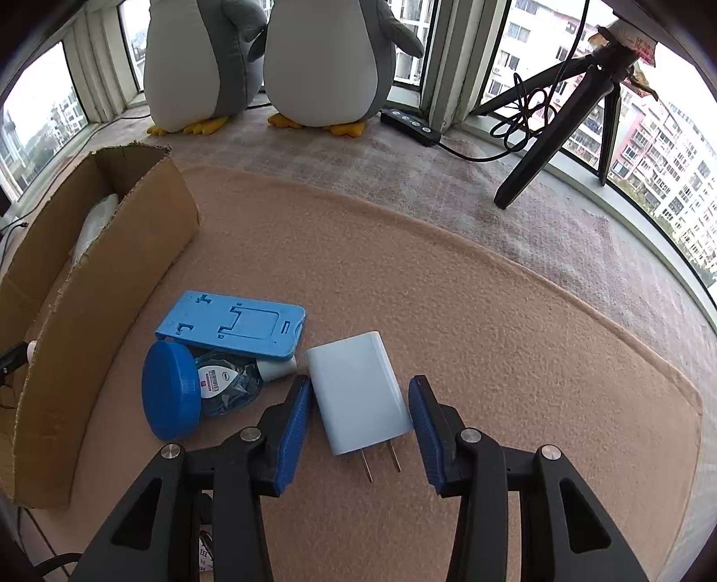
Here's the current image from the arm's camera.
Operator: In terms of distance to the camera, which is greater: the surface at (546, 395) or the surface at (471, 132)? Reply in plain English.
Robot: It would be the surface at (471, 132).
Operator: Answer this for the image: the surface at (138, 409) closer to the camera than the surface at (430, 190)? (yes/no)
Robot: Yes
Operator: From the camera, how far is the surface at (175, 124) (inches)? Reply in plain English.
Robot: 8.7 inches from the camera.
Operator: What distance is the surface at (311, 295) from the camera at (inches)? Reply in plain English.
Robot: About 5.9 inches.
